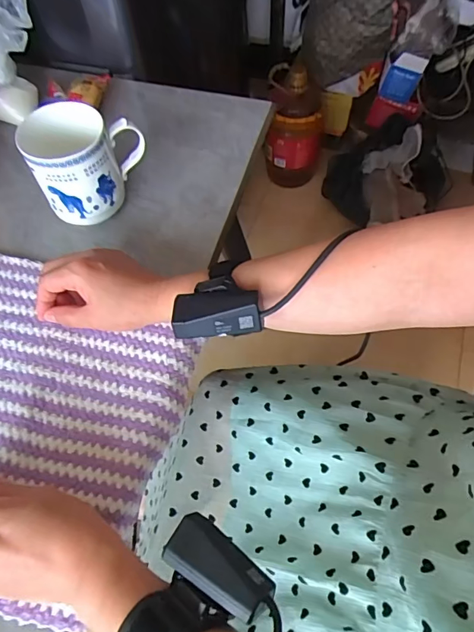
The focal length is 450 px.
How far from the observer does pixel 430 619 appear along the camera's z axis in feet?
1.012

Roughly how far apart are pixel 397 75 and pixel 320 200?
1.166 feet

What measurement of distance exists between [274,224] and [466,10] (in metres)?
0.623

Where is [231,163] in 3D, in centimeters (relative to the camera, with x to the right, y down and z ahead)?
(-0.7, -18.2, 53.9)

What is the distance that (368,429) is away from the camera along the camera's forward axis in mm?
458

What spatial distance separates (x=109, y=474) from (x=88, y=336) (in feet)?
0.434

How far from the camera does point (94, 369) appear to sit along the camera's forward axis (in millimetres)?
417

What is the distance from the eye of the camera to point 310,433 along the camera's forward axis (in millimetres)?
478

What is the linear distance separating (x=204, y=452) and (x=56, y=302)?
0.261 m

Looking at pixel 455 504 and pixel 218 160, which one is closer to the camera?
pixel 455 504

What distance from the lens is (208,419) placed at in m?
0.570

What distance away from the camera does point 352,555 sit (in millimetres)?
407

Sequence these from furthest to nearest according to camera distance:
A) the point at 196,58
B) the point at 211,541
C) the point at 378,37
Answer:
the point at 196,58 → the point at 378,37 → the point at 211,541

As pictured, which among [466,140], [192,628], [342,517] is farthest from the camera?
[466,140]

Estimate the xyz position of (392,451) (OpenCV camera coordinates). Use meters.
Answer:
(0.148, 0.129, 0.431)

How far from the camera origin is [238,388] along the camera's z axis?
0.557m

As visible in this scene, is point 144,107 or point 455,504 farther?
point 144,107

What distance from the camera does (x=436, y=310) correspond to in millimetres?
324

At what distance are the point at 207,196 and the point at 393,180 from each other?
30.09 inches

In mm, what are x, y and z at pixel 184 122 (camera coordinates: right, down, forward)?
(-67, -248, 581)

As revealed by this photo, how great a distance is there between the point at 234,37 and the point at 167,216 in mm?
936

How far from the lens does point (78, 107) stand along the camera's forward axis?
446 millimetres
